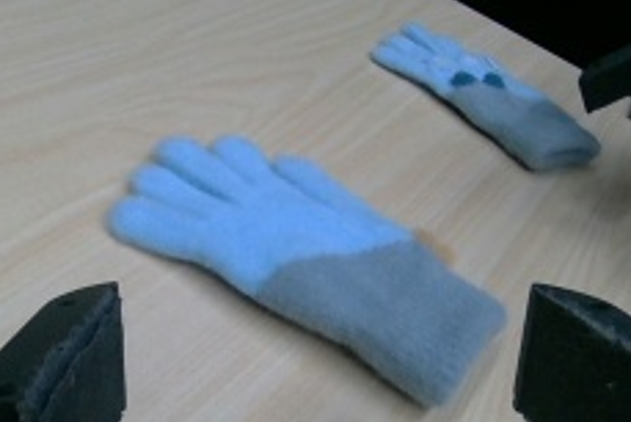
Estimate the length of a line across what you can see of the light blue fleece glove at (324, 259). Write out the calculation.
Actual size ≈ 13.1 cm
Endpoints: (147, 162), (483, 346)
Size in the image = √((483 - 147)² + (346 - 162)²) = 383 px
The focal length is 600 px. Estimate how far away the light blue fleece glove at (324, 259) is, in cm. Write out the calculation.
Depth = focal length · actual size / size in the image = 600 · 13.1 / 383 = 20.5 cm
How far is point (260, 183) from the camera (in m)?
0.220
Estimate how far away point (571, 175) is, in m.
0.311
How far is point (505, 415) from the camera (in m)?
0.188
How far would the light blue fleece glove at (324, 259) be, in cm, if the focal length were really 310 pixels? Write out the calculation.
Depth = focal length · actual size / size in the image = 310 · 13.1 / 383 = 10.6 cm
